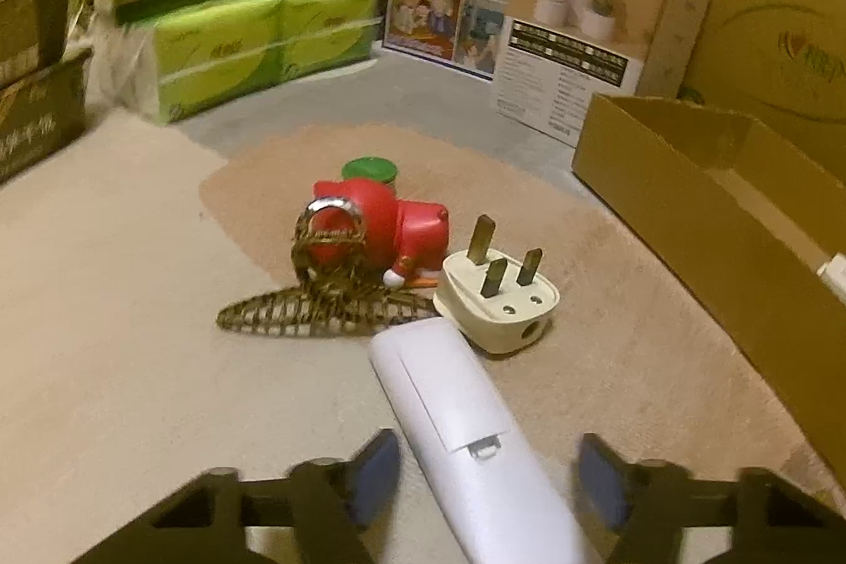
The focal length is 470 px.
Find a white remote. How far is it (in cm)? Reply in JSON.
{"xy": [504, 512], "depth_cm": 14.1}
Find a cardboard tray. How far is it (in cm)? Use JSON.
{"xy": [729, 204], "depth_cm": 21.8}
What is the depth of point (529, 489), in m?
0.148
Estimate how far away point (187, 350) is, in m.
0.174
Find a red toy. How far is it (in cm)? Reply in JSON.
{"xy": [406, 235], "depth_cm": 21.0}
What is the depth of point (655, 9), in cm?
26.8
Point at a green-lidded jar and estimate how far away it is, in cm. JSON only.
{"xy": [364, 164], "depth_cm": 23.8}
